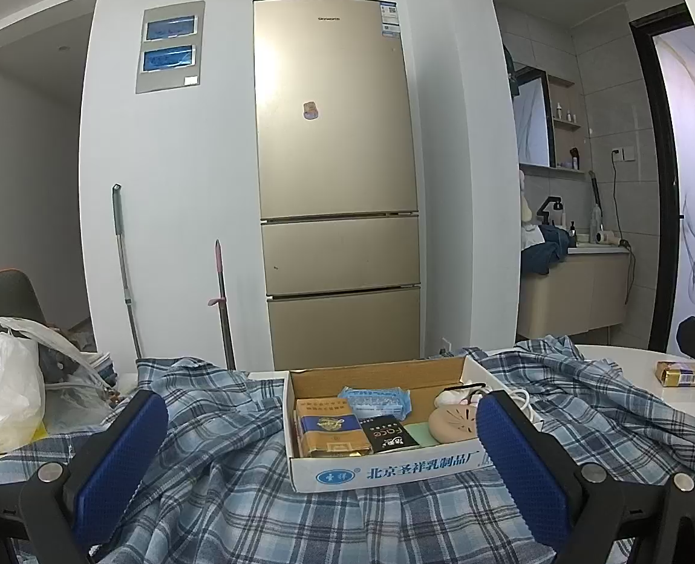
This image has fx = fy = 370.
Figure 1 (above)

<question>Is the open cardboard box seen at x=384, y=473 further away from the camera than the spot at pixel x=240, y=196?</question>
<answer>no</answer>
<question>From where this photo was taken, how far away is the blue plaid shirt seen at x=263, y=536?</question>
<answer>0.23 m</answer>
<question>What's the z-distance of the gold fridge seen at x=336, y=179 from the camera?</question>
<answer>1.16 m</answer>
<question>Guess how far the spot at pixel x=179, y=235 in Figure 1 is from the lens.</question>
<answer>1.56 m</answer>
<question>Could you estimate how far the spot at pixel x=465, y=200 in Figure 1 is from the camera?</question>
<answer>1.40 m</answer>
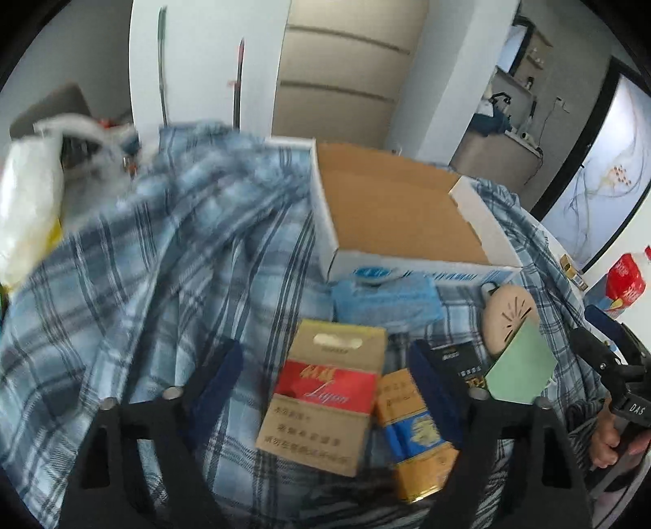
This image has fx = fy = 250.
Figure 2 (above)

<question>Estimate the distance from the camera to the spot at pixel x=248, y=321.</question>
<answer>0.16 m</answer>
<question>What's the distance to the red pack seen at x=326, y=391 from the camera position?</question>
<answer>0.12 m</answer>
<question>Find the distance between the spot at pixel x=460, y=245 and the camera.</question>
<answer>0.28 m</answer>
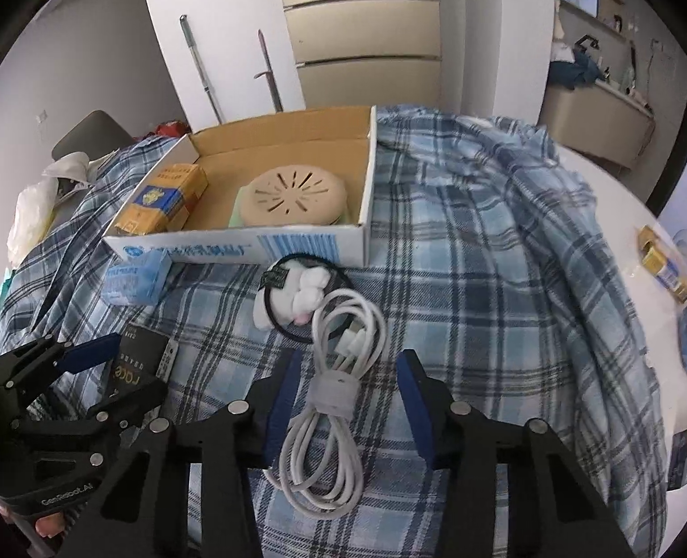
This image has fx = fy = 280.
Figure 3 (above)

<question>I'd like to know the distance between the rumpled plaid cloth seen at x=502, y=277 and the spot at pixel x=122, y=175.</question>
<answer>0.50 m</answer>
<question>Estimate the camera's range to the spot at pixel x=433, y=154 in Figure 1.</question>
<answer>1.62 m</answer>
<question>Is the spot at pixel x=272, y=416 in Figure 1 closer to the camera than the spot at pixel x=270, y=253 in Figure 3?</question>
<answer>no</answer>
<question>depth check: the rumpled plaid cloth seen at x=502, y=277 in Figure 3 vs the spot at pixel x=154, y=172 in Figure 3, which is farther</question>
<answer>the spot at pixel x=154, y=172 in Figure 3</answer>
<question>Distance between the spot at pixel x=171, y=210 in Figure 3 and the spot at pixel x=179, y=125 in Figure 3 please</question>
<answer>3.02 m</answer>
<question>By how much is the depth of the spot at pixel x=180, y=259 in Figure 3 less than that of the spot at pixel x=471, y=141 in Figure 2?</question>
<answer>0.94 m</answer>
